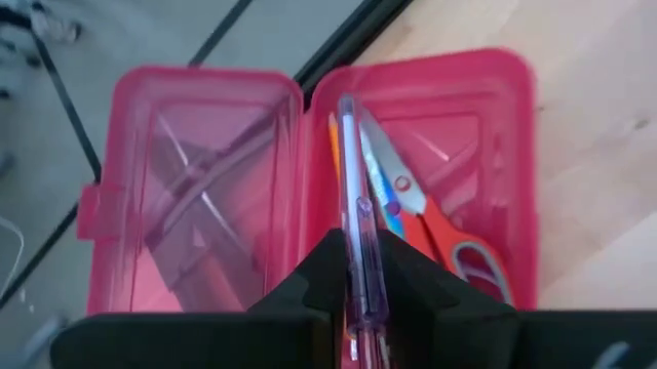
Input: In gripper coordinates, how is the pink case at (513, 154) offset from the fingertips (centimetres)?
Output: 10.8 to the right; 0.2 up; 11.3 forward
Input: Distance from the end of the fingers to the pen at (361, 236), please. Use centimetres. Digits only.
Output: 1.1
